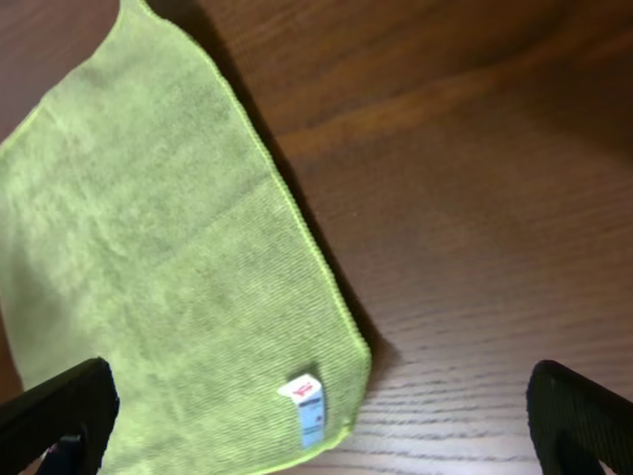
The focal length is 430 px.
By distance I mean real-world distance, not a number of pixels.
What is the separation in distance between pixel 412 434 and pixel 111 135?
26.9 centimetres

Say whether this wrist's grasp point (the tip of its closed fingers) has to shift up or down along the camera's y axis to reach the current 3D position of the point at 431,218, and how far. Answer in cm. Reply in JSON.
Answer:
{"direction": "up", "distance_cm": 4.3}

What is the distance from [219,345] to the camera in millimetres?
261

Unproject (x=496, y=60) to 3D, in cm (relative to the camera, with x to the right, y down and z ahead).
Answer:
(7.8, -7.7, 18.4)

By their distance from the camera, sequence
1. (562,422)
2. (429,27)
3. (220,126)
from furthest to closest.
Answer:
(220,126)
(429,27)
(562,422)

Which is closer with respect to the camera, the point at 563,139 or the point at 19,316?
the point at 563,139

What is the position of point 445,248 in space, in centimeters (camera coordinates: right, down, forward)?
(5.9, 0.5, 19.8)

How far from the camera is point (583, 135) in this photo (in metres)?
0.171

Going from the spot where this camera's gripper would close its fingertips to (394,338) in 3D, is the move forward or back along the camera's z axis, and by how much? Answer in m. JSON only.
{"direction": "forward", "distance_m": 0.116}

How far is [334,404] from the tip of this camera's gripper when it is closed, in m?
0.135

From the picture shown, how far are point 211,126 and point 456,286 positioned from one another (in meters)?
0.167

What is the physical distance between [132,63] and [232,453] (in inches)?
10.23

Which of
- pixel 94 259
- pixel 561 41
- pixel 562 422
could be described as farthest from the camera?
pixel 94 259

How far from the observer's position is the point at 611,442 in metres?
0.069

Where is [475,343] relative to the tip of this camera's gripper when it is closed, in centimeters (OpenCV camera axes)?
(7.3, 1.4, 9.9)

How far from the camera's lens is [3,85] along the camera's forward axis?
1.179 feet

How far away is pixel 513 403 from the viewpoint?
18.7cm

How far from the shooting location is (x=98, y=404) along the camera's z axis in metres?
0.090

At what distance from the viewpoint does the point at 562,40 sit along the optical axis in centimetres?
17.2

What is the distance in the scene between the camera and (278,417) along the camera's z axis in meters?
0.244

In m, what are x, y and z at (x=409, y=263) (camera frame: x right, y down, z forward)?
(0.045, 0.012, 0.206)

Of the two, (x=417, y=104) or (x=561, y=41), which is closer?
(x=561, y=41)

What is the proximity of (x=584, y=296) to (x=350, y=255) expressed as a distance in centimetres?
10.4

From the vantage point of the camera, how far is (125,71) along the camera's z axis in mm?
288

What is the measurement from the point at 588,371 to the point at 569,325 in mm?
20

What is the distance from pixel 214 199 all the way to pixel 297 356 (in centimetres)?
10.4

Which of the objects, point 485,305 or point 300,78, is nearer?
point 485,305
